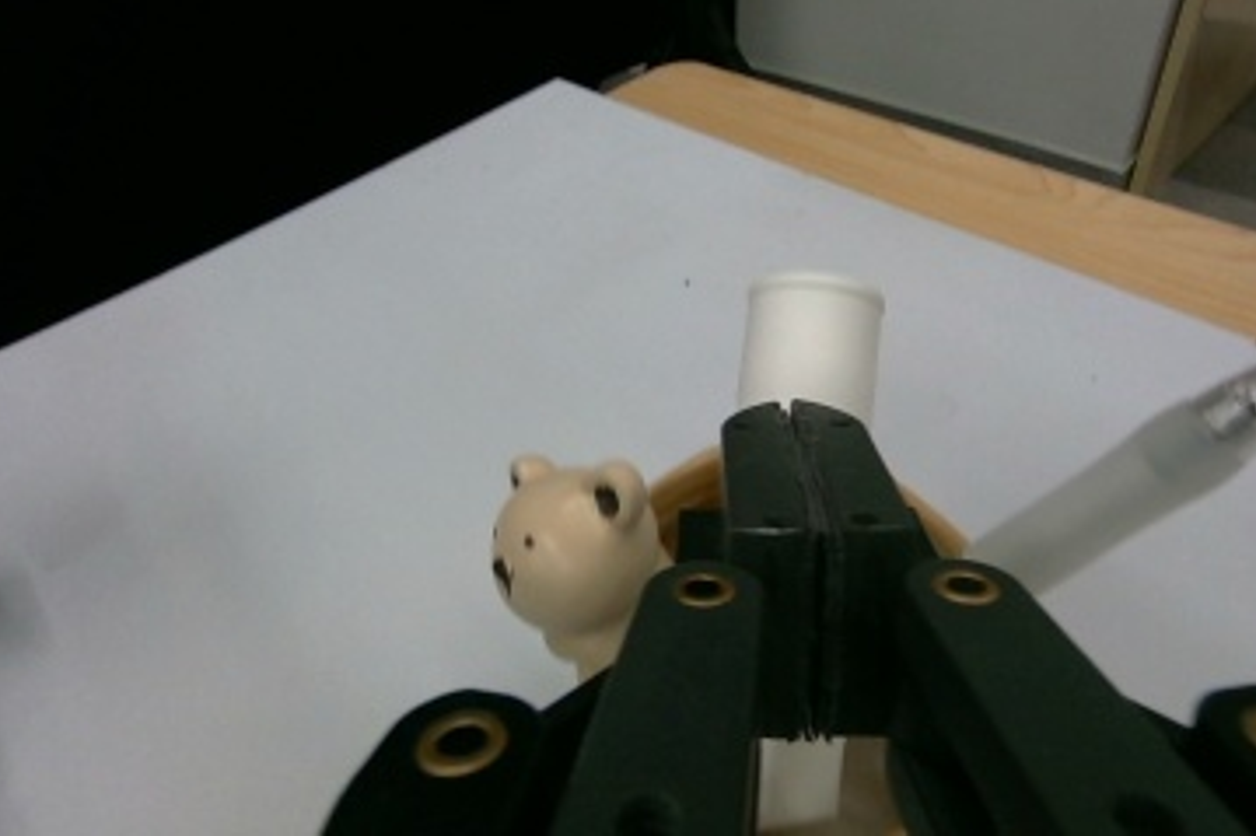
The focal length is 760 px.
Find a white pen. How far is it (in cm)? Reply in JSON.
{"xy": [1191, 445], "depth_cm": 9.4}
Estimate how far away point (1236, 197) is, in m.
1.305
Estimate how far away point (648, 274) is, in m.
0.325
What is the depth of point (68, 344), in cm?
34.3
